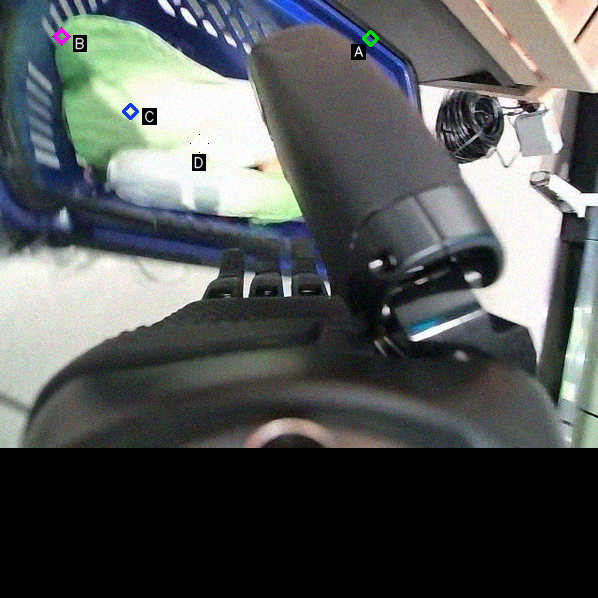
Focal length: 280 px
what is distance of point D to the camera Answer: 39.7 centimetres
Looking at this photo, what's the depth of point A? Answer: 35.9 centimetres
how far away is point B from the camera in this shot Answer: 27.2 centimetres
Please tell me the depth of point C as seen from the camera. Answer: 32.7 centimetres
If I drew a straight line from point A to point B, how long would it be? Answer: 33.8 centimetres
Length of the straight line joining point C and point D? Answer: 9.2 centimetres
